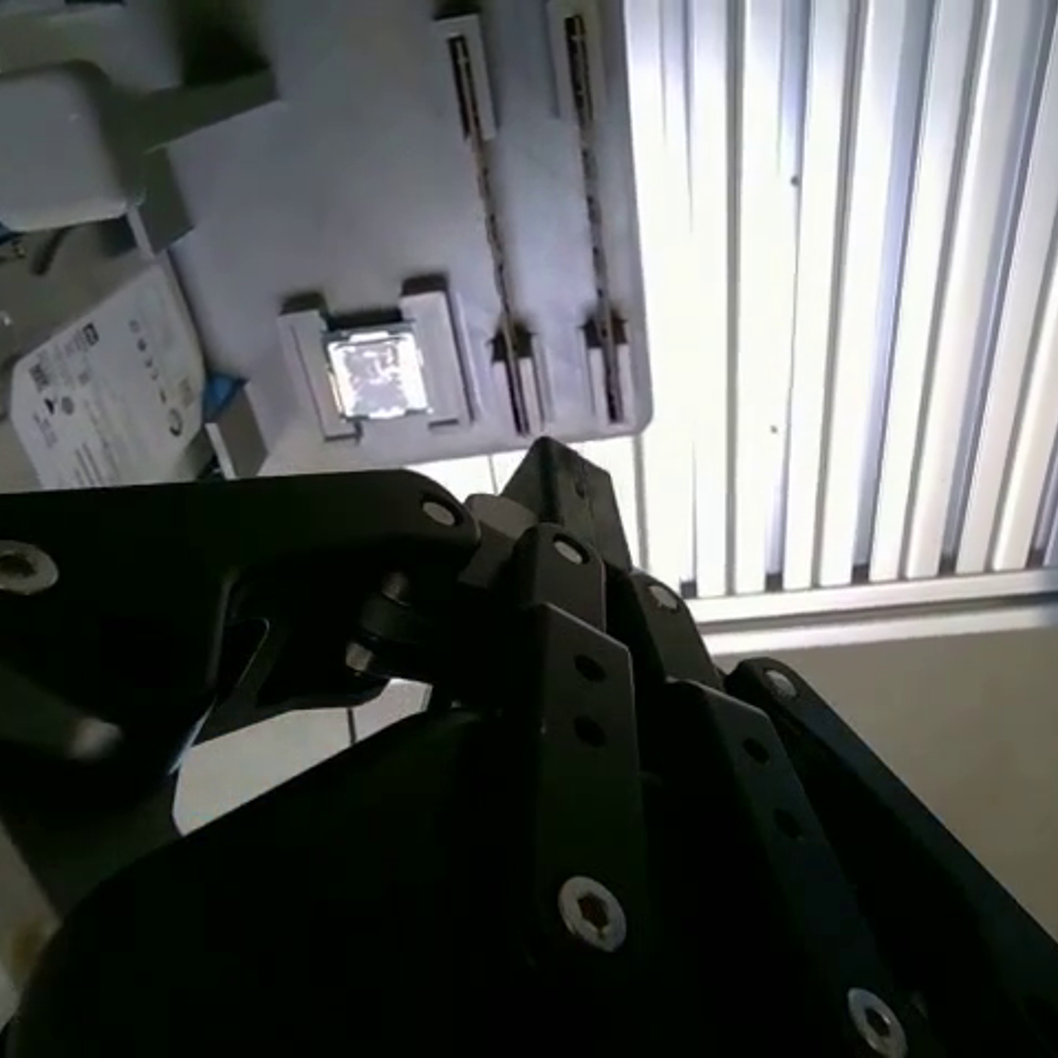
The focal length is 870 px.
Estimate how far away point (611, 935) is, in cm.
6.4
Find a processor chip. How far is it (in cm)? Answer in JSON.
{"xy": [378, 364], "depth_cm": 32.9}
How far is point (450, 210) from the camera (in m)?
0.309
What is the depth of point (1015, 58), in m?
0.289
